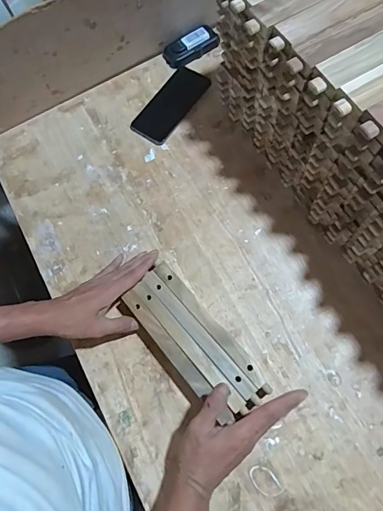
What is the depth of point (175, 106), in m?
0.735
